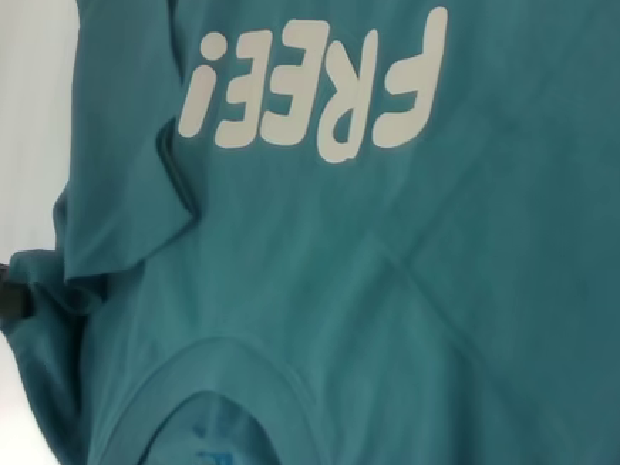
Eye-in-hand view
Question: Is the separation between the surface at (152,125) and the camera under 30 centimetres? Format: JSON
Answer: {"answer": false}

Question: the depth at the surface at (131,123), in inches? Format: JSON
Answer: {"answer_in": 19}

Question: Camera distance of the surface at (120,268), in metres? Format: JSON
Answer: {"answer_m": 0.46}

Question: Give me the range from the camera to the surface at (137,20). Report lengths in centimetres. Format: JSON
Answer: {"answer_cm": 50}

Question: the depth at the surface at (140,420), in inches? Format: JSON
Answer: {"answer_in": 17}

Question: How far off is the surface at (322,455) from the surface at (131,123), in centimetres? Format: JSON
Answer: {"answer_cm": 24}

